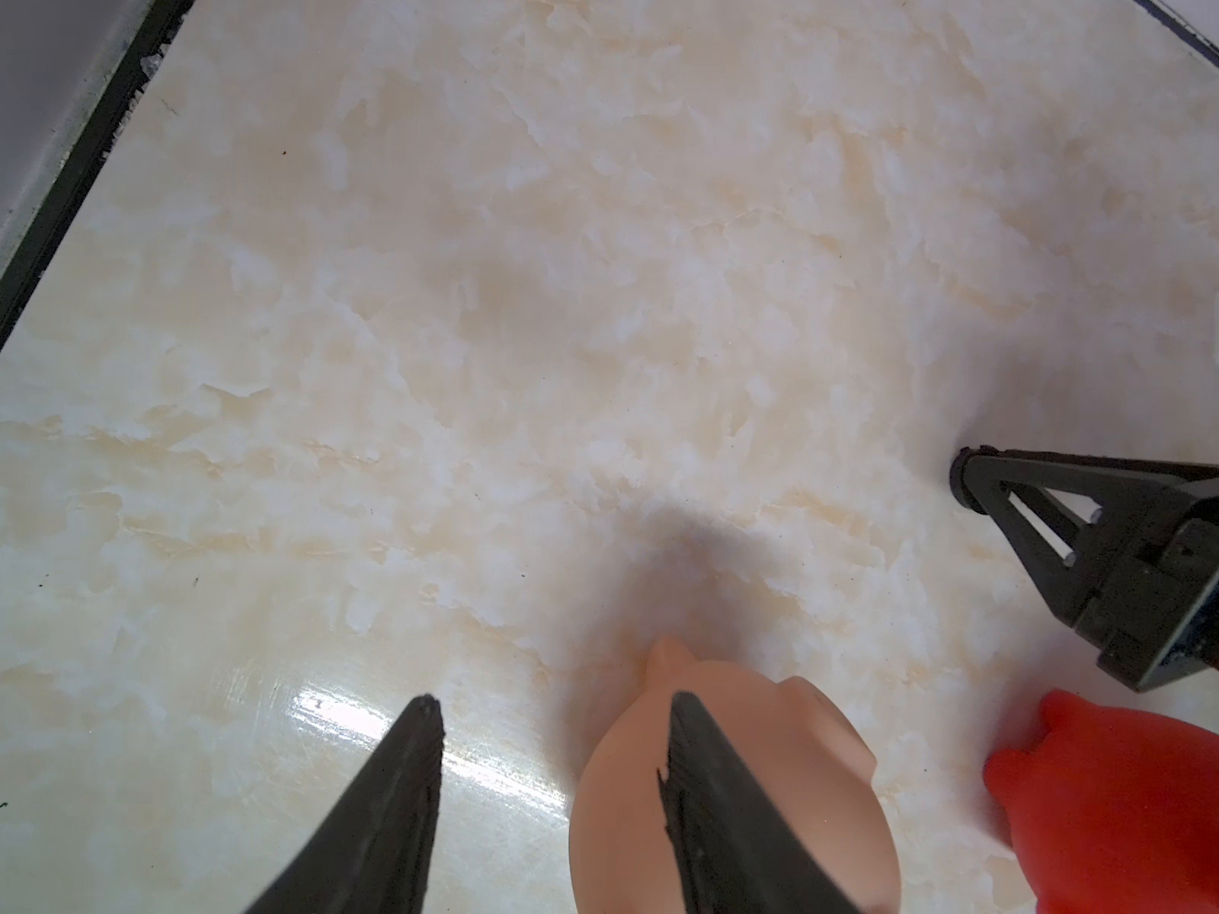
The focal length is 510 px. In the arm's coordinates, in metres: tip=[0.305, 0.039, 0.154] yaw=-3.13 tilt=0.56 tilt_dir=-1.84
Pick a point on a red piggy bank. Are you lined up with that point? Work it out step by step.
Red piggy bank: pixel (1139, 804)
Going straight down, the gripper lands at: (493, 577)
Gap right in the image ≈ 0.275 m
Gap up in the image ≈ -0.091 m
Image right, in the arm's axes = (cos(yaw), sin(yaw)) = (cos(-3.13), sin(-3.13)) = (-1.000, -0.012)
Image up, in the arm's axes = (-sin(yaw), cos(yaw)) = (0.012, -1.000)
Move = gap right × image right + gap up × image up = 0.275 × (-1.000, -0.012) + (-0.091) × (0.012, -1.000) = (-0.276, 0.088) m
Target = tip + move = (0.305, 0.039) + (-0.276, 0.088) = (0.029, 0.127) m
Distance to move = √((-0.276)² + 0.088²) = 0.290 m
Lined up (within 0.02 m)? 0.290 ≥ 0.02, so no
